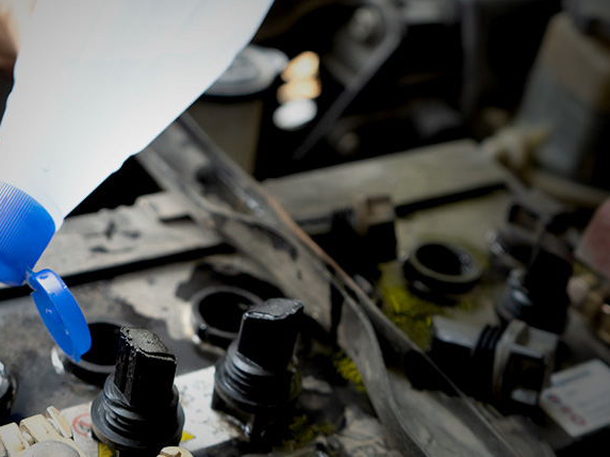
direct distance the open flip-top cap at (61, 313)–the blue spout cap at (14, 255) = 0.020 m
estimated depth of the blue spout cap at (14, 255) = 0.310 m
depth of the open flip-top cap at (61, 313) = 0.305 m
direct distance pixel (315, 276)–pixel (518, 343) = 0.064 m
z offset pixel (312, 192) from pixel (518, 343) = 0.095 m
camera depth of pixel (590, 349) = 0.407 m
Euclidean distance pixel (312, 192) to pixel (590, 349) = 0.117 m
pixel (315, 276) depth (from camera) = 0.369 m
